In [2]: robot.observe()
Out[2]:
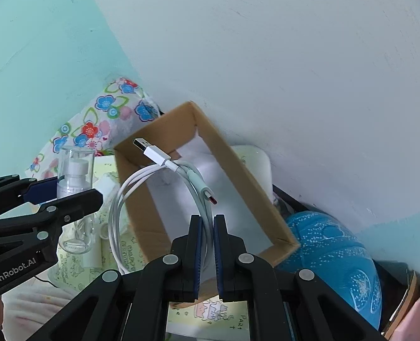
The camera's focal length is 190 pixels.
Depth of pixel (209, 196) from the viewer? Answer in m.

around 0.120 metres

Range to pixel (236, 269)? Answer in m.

around 0.069 metres

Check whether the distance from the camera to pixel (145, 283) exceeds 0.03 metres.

yes

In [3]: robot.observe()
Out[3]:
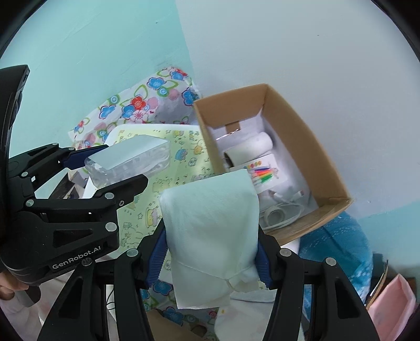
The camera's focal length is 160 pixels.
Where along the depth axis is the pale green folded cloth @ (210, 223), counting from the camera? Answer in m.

around 0.098 metres

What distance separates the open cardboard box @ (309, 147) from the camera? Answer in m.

around 0.198 metres

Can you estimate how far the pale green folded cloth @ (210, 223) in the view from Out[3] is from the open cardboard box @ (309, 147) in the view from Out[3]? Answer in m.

around 0.189 metres

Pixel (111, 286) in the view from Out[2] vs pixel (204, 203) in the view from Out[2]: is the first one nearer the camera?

yes

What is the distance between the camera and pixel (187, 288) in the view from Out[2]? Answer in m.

around 0.061 metres

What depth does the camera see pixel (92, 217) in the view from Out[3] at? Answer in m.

around 0.097 metres

